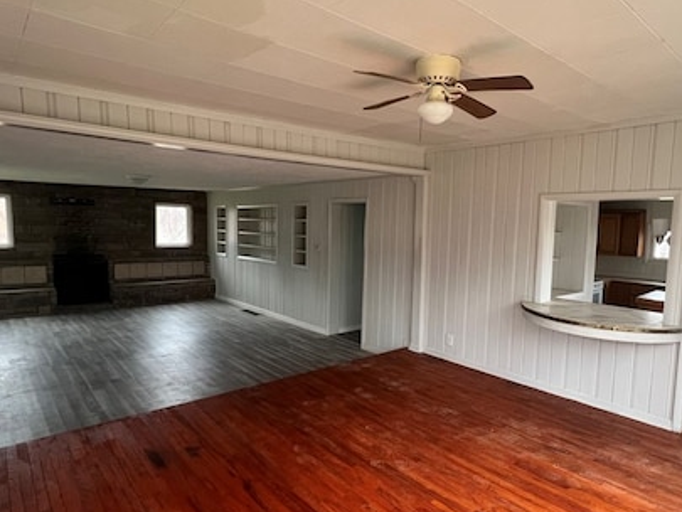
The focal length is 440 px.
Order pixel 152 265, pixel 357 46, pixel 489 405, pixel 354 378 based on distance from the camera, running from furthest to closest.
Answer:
pixel 152 265, pixel 354 378, pixel 489 405, pixel 357 46

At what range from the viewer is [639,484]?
249 centimetres

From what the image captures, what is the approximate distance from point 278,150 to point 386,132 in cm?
104

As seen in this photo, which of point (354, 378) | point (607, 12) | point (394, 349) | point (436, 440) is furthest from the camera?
point (394, 349)

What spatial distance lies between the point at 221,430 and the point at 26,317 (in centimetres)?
674

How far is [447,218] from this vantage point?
497 cm

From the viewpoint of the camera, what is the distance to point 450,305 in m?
4.95

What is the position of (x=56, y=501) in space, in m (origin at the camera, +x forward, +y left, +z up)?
(2.62, 1.55, -1.37)

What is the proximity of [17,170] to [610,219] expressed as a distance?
30.6 feet

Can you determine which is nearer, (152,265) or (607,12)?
(607,12)

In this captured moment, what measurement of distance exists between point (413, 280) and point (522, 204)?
5.59 ft

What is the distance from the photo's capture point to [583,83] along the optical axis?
2527 millimetres

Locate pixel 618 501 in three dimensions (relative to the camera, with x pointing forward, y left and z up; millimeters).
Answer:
(2348, -1627, -1426)

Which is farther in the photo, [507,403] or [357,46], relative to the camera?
[507,403]

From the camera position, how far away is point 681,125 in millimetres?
3123

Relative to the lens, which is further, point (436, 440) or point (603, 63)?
point (436, 440)

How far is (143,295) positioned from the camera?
31.5 ft

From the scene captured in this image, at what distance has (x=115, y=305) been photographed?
933cm

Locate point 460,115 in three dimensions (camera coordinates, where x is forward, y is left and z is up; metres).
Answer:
(3.47, -0.99, 1.13)

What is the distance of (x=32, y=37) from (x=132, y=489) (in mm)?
2461

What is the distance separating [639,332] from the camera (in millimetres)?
3145

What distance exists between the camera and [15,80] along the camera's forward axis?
2.99m

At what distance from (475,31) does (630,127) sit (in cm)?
234
